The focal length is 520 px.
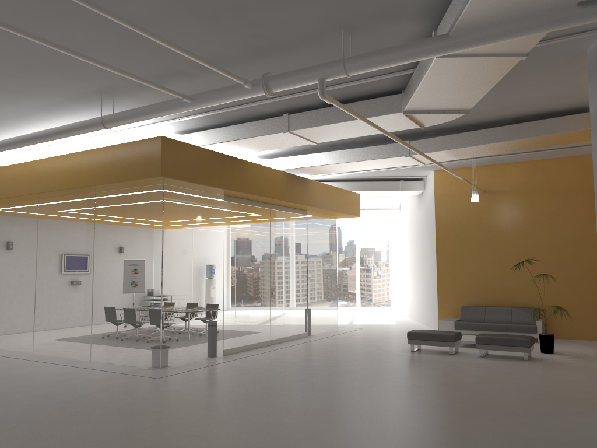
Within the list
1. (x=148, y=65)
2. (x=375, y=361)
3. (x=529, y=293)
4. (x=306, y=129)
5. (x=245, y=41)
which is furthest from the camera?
(x=529, y=293)

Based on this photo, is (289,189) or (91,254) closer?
(91,254)

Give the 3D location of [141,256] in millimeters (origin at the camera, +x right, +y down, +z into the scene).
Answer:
(-2875, 592, 9461)

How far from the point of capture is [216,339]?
1032 cm

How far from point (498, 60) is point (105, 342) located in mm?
8194

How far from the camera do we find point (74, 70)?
716cm

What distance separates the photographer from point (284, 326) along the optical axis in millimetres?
12492

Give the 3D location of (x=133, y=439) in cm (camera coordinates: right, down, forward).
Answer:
(-169, 222, 532)

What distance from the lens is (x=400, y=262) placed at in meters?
20.1

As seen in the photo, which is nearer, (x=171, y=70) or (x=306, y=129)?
(x=171, y=70)

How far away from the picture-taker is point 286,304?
41.5 feet

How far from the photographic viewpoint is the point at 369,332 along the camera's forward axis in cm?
1418

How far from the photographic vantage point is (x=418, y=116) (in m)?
8.09

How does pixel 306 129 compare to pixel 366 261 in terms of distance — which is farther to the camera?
pixel 366 261

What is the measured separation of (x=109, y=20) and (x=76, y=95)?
111 inches

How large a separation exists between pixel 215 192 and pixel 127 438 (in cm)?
580

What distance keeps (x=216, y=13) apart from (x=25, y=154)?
8.72 metres

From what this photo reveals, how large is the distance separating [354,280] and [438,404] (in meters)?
15.8

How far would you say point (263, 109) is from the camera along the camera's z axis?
29.4ft

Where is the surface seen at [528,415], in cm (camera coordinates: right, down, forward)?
(271, 226, 610)

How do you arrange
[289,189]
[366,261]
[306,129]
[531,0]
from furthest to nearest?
1. [366,261]
2. [289,189]
3. [306,129]
4. [531,0]

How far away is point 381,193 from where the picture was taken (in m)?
16.2

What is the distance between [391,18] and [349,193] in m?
9.23
